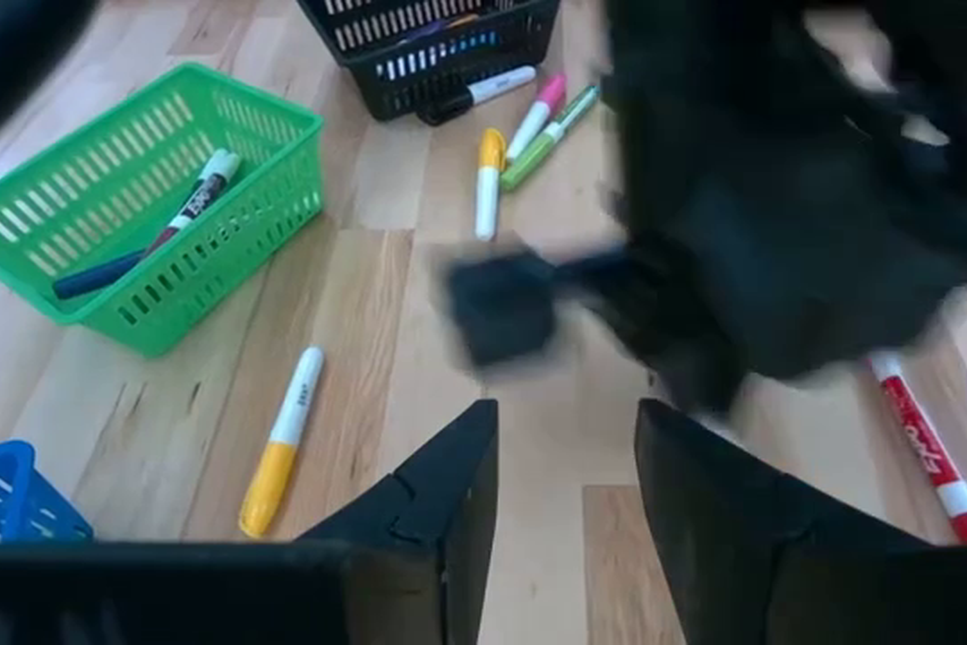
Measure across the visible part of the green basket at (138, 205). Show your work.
Physical span: about 15.2 cm
Opposite edges: (26, 300), (317, 116)
Apparent span = sqrt((317 - 26)^2 + (300 - 116)^2) = 344 px
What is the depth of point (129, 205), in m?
0.33
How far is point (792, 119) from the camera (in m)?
0.13
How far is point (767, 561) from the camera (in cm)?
6.2
